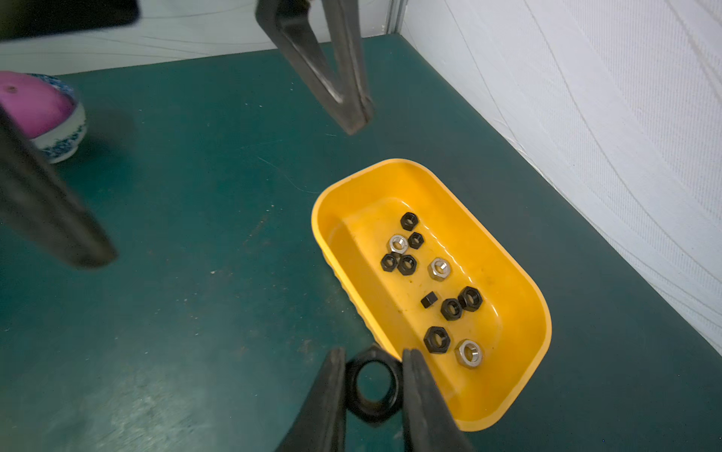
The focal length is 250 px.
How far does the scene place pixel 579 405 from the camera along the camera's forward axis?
0.28 metres

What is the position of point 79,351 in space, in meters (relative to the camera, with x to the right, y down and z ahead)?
(-0.258, 0.108, 0.225)

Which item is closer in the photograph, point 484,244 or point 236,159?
point 484,244

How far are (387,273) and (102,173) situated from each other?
0.38 m

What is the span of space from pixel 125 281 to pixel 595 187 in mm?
645

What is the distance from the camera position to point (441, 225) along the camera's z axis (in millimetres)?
339

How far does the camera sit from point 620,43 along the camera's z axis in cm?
33.5

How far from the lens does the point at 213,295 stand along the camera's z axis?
26.8cm

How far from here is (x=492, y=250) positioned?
295 millimetres

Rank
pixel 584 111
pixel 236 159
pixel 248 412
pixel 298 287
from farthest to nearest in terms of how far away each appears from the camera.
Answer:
1. pixel 584 111
2. pixel 236 159
3. pixel 298 287
4. pixel 248 412

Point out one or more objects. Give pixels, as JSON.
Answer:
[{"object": "blue-patterned bowl", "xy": [67, 141]}]

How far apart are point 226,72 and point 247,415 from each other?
505 millimetres

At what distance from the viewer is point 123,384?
219 millimetres

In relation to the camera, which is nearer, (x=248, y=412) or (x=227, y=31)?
(x=248, y=412)

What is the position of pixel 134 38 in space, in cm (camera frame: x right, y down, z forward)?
(-37.7, -27.2, 40.5)

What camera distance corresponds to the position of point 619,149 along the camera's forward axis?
0.37 m

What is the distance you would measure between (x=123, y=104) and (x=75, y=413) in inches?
14.88

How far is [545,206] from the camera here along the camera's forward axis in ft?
1.43
